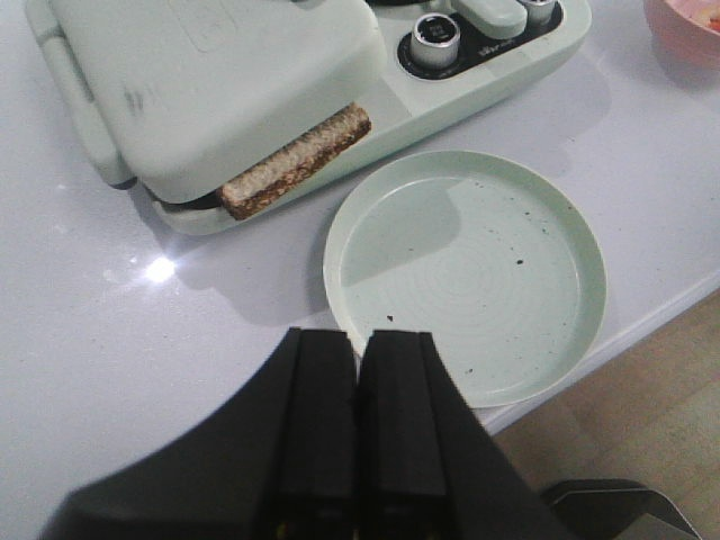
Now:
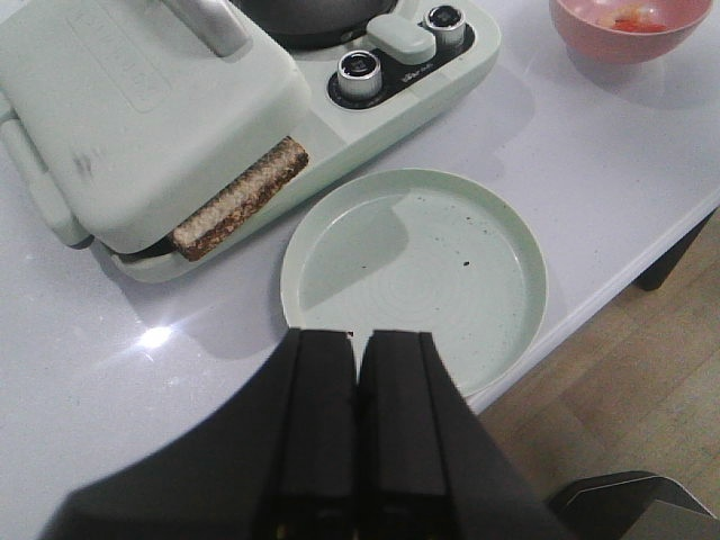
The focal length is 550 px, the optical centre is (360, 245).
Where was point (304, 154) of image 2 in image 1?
[367, 122]
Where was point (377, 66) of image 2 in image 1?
[456, 35]
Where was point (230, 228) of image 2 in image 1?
[281, 191]
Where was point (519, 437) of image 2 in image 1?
[515, 428]
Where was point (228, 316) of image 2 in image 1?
[263, 280]
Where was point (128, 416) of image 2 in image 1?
[150, 369]
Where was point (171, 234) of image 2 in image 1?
[220, 189]
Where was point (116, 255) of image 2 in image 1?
[158, 202]
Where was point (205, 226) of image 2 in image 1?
[256, 186]
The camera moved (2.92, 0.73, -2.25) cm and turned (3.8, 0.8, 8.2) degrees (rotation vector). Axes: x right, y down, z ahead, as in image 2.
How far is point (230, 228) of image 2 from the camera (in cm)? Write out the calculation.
Match in image 1: (281, 191)
Lens distortion: small
With the camera's turn undone = (281, 191) rotated by (-3.8, -0.8, -8.2) degrees = (269, 240)
Disparity in x = 269 − 230 = 39 px
Pixels from centre = 269 − 360 = -91 px
Depth = (focal length × move right − pixels from centre × move ahead) ÷ disparity = (550 × 2.92 − (-91) × (-2.25)) ÷ 39 = (1606 − 204.75) ÷ 39 = 1401.25 ÷ 39 = 35.9 cm
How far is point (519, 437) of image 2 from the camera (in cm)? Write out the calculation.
Match in image 1: (515, 428)
Lens distortion: small
With the camera's turn undone = (515, 428) rotated by (-3.8, -0.8, -8.2) degrees = (538, 444)
Disparity in x = 538 − 519 = 19 px
Pixels from centre = 538 − 360 = 178 px
Depth = (focal length × move right − pixels from centre × move ahead) ÷ disparity = (550 × 2.92 − 178 × (-2.25)) ÷ 19 = (1606 − (-400.5)) ÷ 19 = 2006.5 ÷ 19 = 105.6 cm
